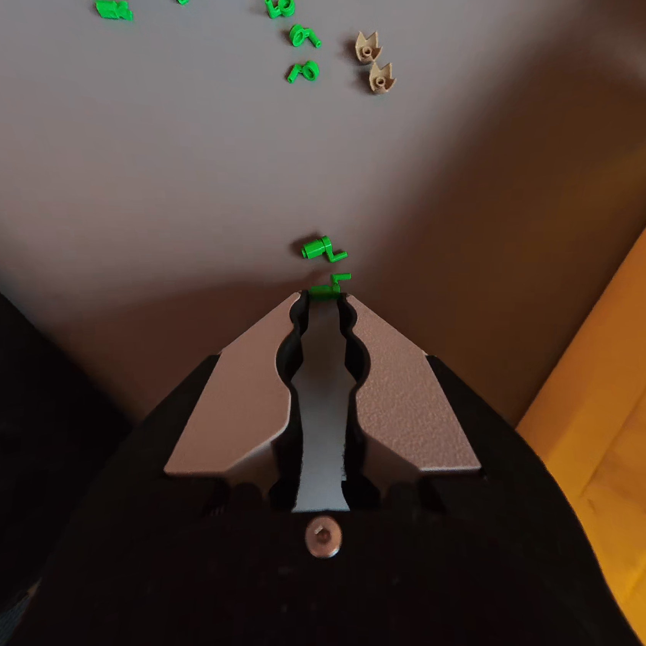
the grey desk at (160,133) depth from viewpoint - 15 cm
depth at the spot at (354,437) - 7 cm
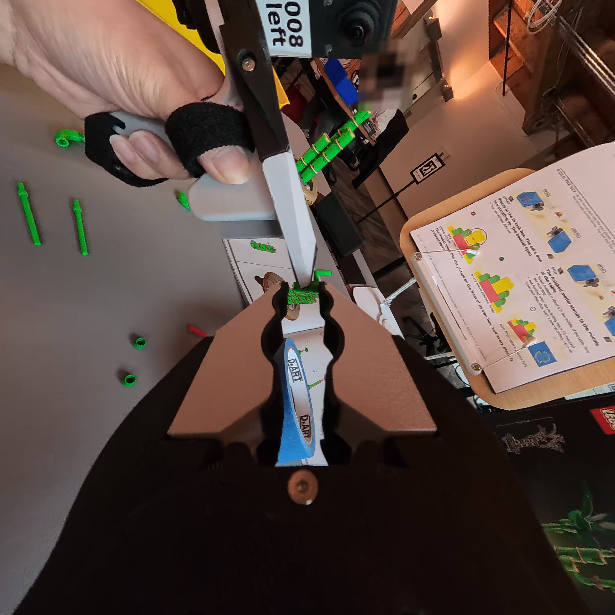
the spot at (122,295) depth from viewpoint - 20 cm
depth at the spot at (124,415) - 17 cm
